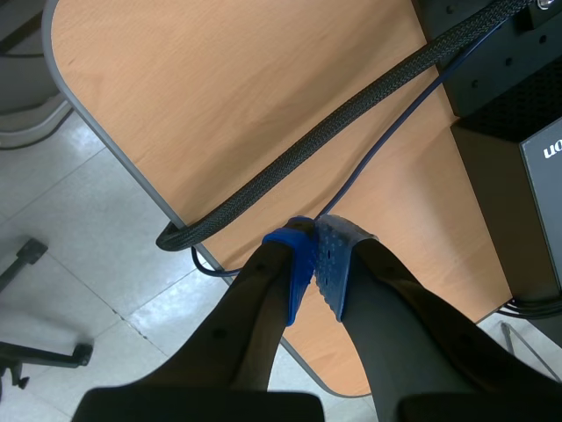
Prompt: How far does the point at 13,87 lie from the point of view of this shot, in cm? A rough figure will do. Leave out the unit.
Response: 58

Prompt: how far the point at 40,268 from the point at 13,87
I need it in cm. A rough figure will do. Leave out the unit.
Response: 62

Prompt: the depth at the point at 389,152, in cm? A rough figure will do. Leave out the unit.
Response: 29

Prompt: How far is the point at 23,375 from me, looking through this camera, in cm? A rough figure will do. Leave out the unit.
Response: 114

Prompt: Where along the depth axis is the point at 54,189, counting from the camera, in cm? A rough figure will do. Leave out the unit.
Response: 93

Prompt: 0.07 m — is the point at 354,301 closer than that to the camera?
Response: no

